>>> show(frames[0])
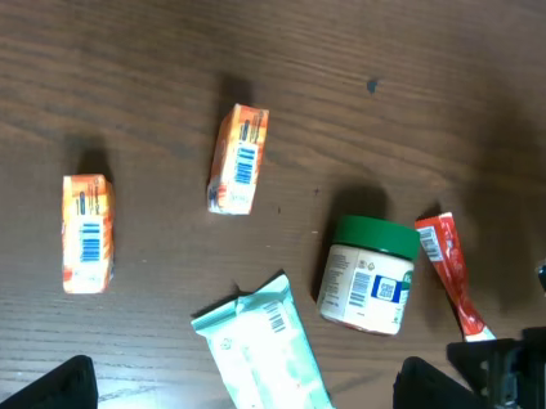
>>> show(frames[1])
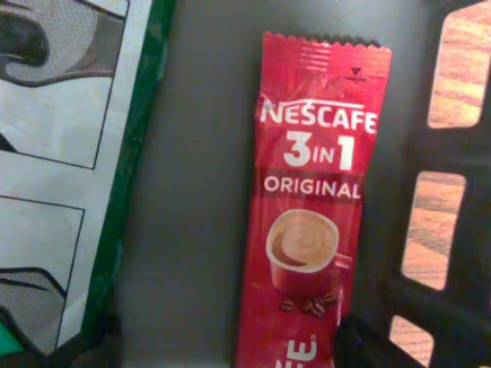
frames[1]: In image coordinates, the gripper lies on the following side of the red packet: left.
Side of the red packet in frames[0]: right.
